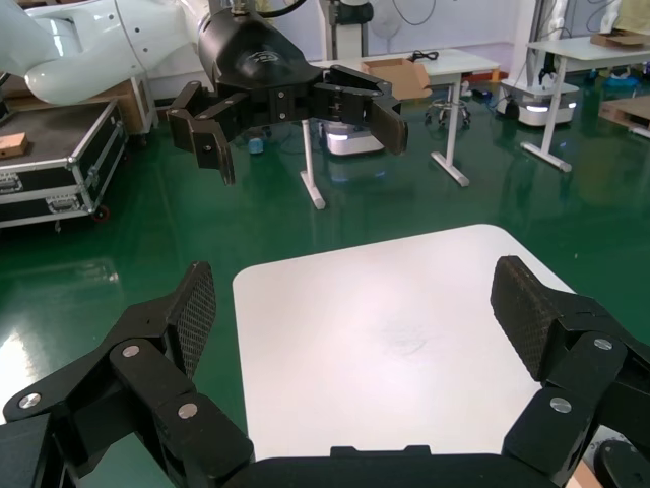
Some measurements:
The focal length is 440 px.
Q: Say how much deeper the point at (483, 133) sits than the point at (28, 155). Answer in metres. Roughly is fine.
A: 1.3 m
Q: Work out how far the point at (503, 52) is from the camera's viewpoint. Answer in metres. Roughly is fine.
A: 4.1 m
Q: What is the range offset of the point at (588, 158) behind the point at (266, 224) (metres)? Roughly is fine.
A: 0.5 m
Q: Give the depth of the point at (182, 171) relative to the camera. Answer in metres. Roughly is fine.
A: 3.3 m
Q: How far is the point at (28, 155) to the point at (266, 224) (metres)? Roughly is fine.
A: 1.3 m
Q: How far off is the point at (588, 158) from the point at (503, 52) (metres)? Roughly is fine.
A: 1.6 m
